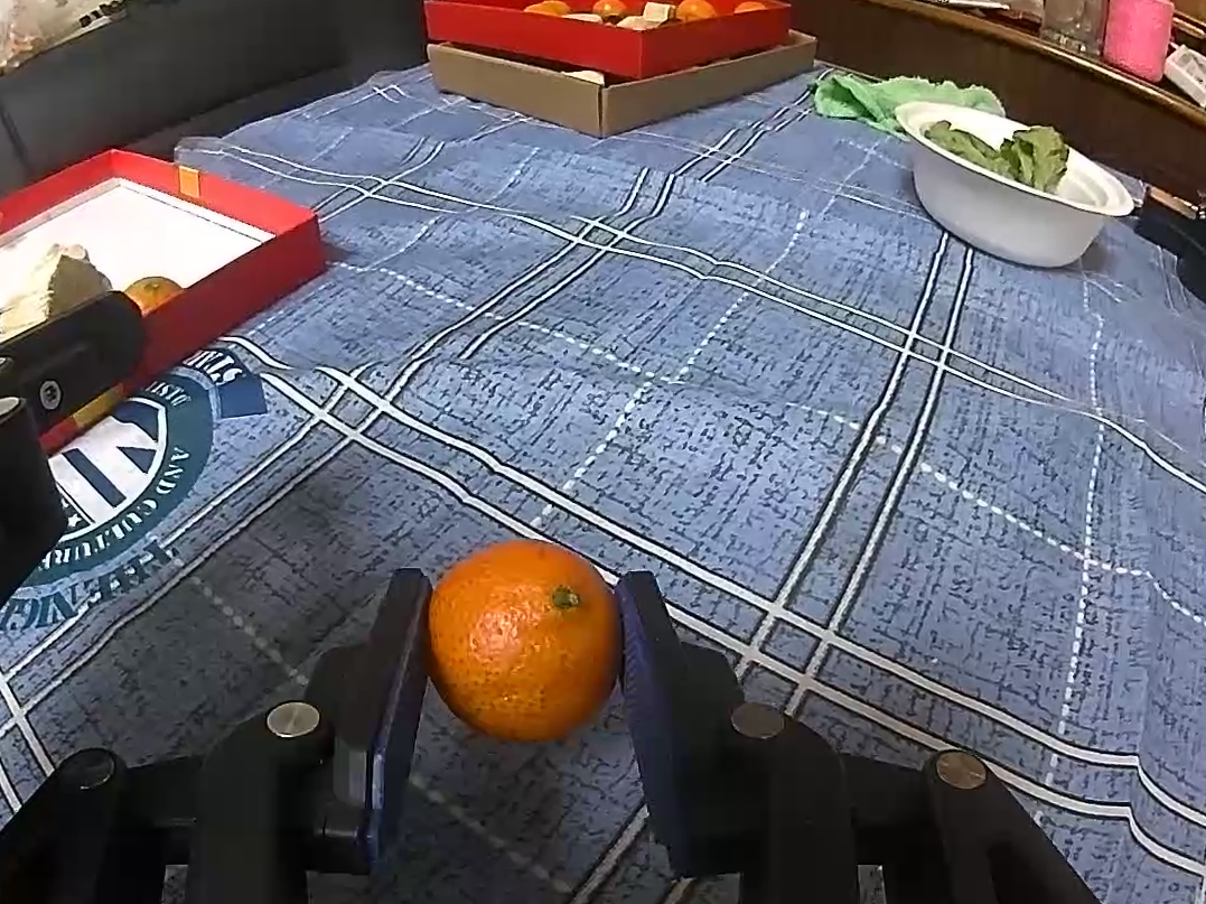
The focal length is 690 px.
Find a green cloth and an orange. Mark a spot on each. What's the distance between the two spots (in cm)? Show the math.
Green cloth: at (842, 94), depth ≈ 45.6 cm
Orange: at (525, 635), depth ≈ 9.8 cm
Difference across the image ≈ 38.9 cm
Depth difference = 45.6 - 9.8 = 35.8 cm
Distance = √(difference across the image² + depth difference²) = √(38.9² + 35.8²) = 52.9 cm
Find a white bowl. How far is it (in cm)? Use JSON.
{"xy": [998, 215], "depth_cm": 27.2}
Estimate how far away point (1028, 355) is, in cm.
23.2
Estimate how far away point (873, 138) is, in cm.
42.4
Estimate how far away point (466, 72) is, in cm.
49.4
